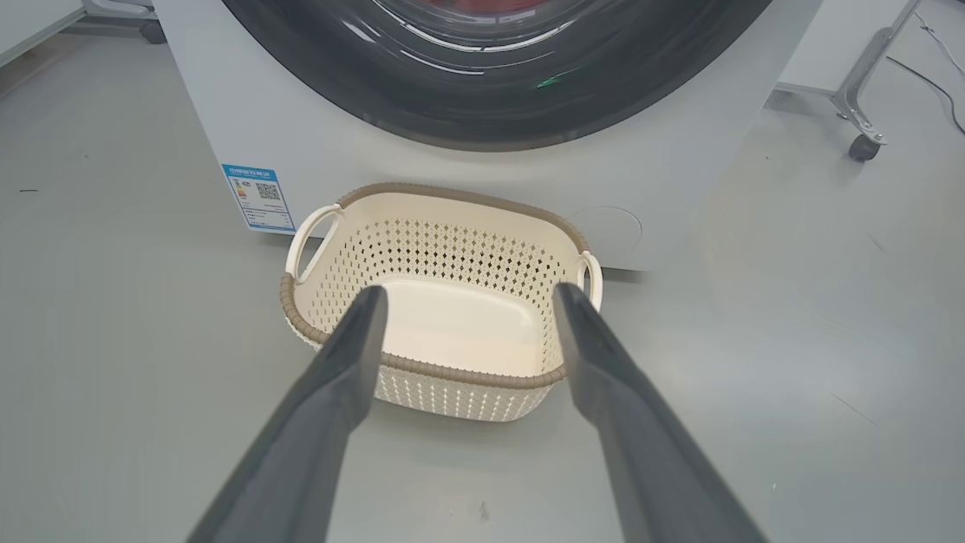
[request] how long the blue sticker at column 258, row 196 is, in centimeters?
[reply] 8.5 cm
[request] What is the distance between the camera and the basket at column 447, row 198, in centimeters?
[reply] 43.7 cm
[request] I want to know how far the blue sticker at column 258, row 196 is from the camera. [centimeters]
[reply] 46.7 cm
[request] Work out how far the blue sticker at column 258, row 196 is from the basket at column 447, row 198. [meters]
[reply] 0.214 m
